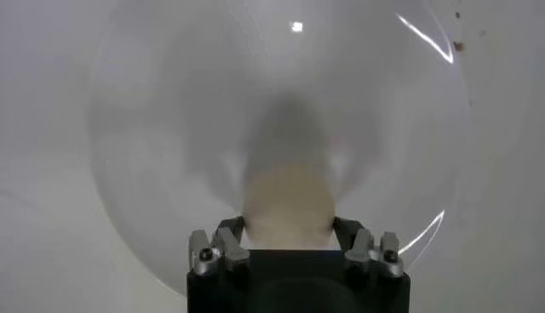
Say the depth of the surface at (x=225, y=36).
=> The surface at (x=225, y=36) sits about 0.238 metres away.
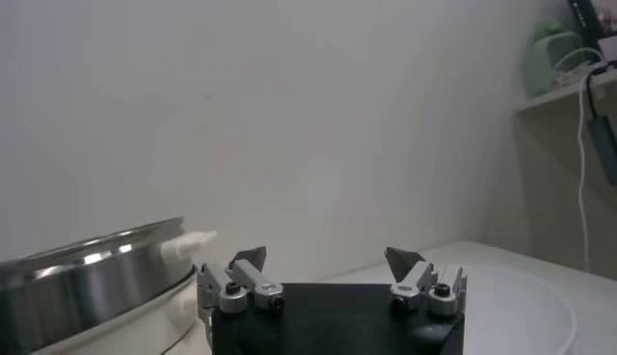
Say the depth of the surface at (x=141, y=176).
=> The surface at (x=141, y=176) sits about 0.684 metres away.
